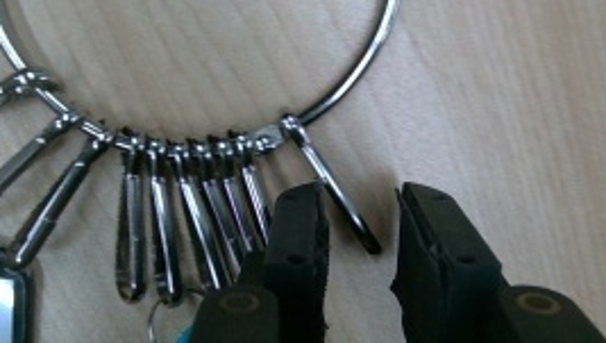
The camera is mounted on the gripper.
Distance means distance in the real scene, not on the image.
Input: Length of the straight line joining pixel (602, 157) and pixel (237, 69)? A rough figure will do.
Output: roughly 89mm
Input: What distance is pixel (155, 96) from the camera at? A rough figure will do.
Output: roughly 111mm
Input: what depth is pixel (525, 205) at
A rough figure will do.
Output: roughly 118mm
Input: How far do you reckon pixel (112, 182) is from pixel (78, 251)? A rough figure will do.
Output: roughly 18mm
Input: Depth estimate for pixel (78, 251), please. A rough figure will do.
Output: roughly 115mm
